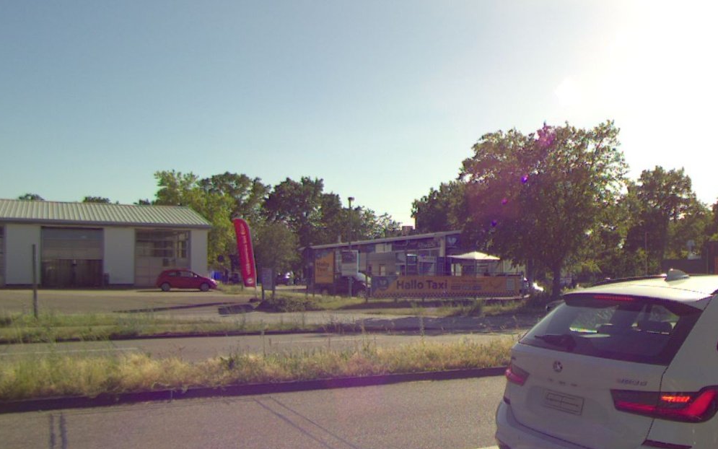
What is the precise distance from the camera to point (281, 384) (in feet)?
28.6

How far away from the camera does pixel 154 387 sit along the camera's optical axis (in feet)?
26.9

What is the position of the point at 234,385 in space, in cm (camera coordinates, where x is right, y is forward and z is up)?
(-143, 851, -181)

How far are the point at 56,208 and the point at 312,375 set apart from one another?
168 ft

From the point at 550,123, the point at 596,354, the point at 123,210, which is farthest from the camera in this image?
the point at 123,210

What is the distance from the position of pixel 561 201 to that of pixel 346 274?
1130 centimetres

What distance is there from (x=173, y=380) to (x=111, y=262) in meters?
48.9

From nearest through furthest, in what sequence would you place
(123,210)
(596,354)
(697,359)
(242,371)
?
(697,359) → (596,354) → (242,371) → (123,210)

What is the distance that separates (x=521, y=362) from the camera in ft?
13.2

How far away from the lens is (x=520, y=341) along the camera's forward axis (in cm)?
409

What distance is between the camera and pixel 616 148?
31.4 metres

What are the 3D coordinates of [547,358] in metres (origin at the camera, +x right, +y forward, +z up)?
(1.03, 3.74, -0.70)

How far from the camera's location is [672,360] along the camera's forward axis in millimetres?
3194

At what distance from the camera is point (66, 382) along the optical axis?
26.7 ft

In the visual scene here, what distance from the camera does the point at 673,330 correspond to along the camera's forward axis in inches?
131

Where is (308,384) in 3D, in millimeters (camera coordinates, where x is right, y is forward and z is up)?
(-594, 8811, -1888)

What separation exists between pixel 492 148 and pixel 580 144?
15.1ft

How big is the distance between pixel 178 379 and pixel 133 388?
1.77 feet

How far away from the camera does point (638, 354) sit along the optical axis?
3.28 m

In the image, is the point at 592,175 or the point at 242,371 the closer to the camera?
the point at 242,371

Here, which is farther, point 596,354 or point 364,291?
point 364,291

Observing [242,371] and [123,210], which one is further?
[123,210]

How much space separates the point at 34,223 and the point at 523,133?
36216 mm
